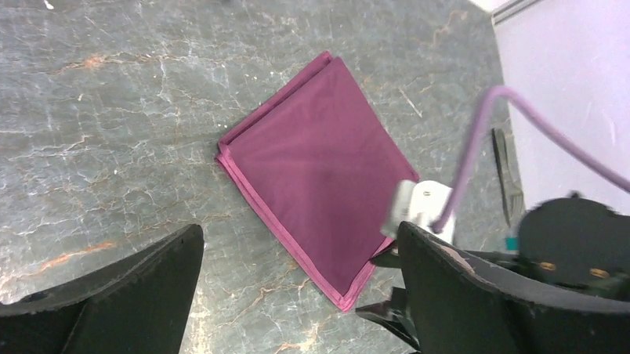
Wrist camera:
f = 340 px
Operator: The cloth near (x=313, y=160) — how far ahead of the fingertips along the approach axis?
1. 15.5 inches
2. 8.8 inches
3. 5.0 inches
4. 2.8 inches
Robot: 2
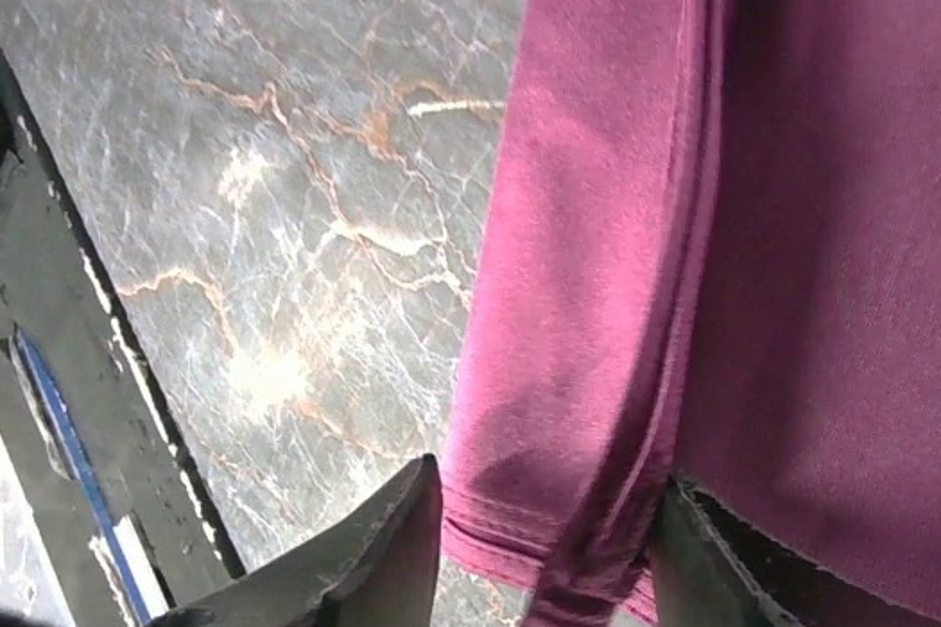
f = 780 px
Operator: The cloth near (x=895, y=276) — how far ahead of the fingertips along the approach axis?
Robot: 0.6 inches
